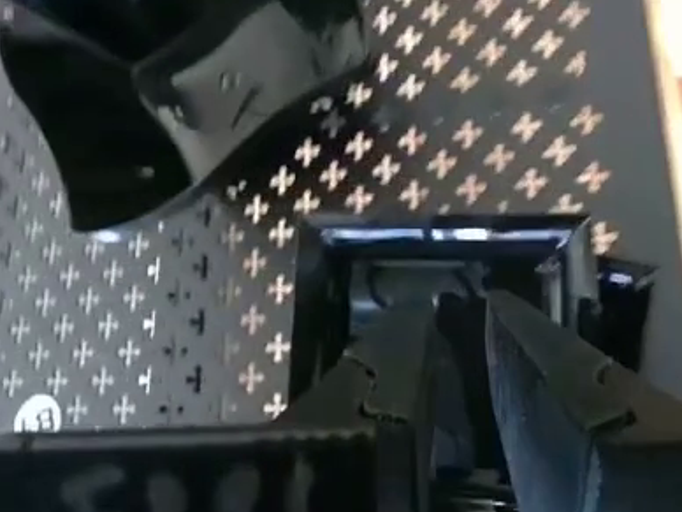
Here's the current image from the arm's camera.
<question>Looking at the image, is the small round white sticker situated on the gripper's left or right?</question>
<answer>left</answer>
<question>On the wrist camera, does the arm need to shift up or down to be pointed dead at the small round white sticker?</question>
<answer>down</answer>
<question>Along the gripper's pointing direction, would the small round white sticker lie beyond a 0.06 metres advance? Yes or no?</question>
<answer>no</answer>
